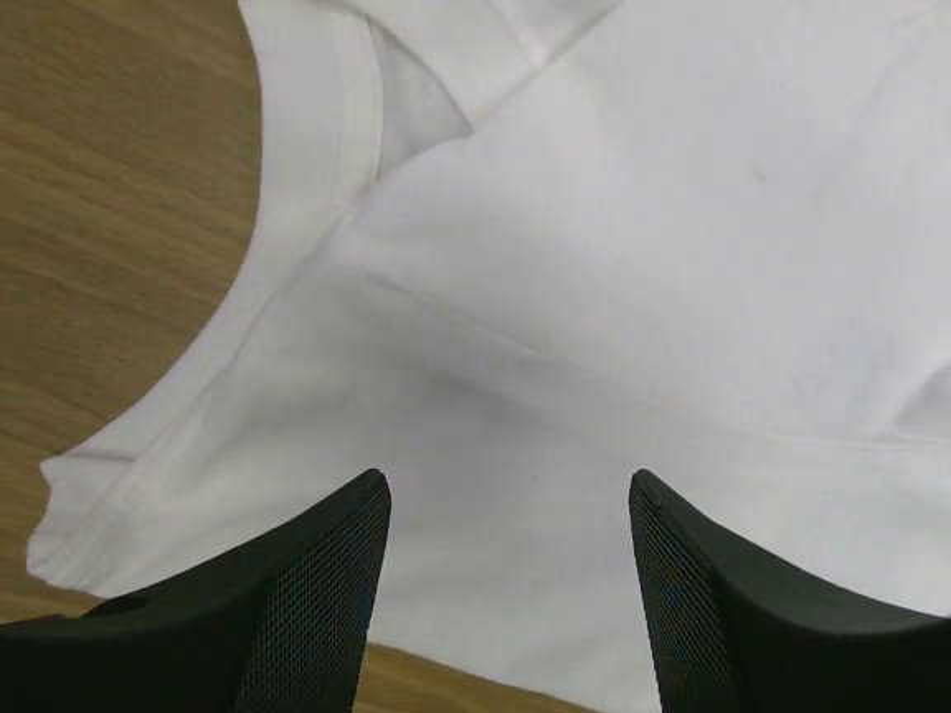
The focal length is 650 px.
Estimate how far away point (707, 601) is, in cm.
8.4
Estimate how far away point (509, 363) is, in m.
0.19
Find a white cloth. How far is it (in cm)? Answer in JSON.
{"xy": [738, 256], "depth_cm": 18.7}
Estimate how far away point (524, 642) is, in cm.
20.5
